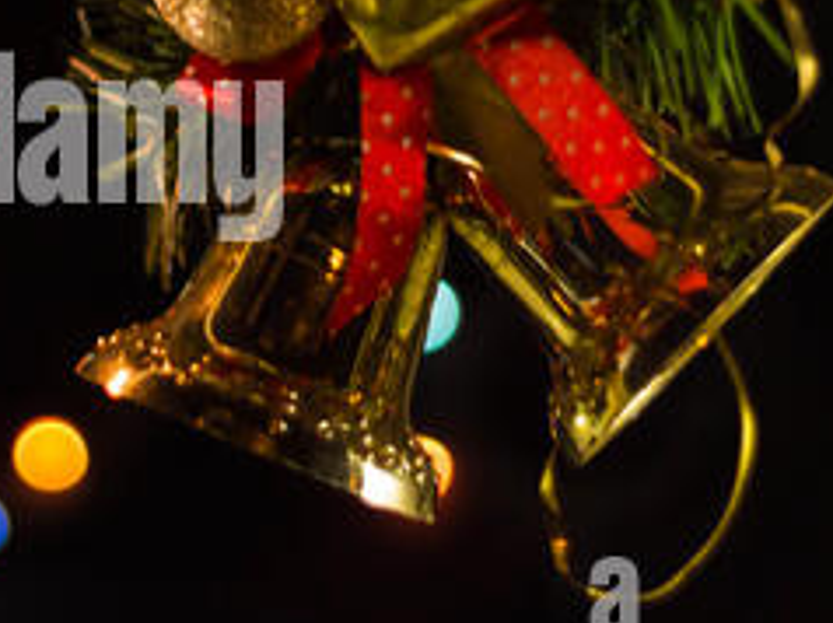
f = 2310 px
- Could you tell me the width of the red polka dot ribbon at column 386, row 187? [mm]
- Around 10 mm.
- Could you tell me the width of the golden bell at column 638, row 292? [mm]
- Around 51 mm.
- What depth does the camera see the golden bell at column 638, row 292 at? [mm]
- Around 359 mm.
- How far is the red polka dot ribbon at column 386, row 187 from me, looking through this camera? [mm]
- Around 355 mm.
